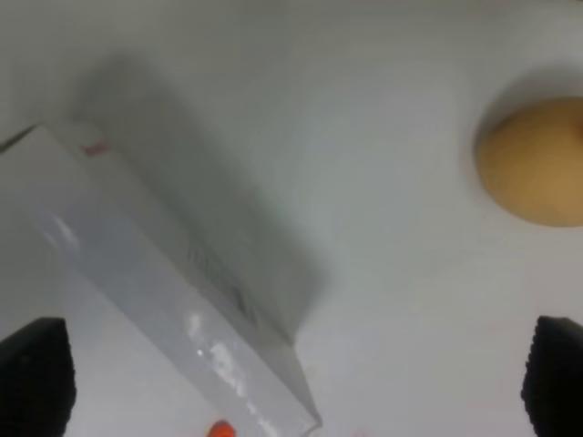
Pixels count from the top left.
Measured from the camera, point (137, 371) is 28 cm away.
Of point (295, 251) and point (128, 233), nearest the camera position is point (128, 233).
The segment joining point (533, 181) and point (218, 54) has a length of 16 cm.
The camera sees point (218, 54) at a depth of 26 cm.
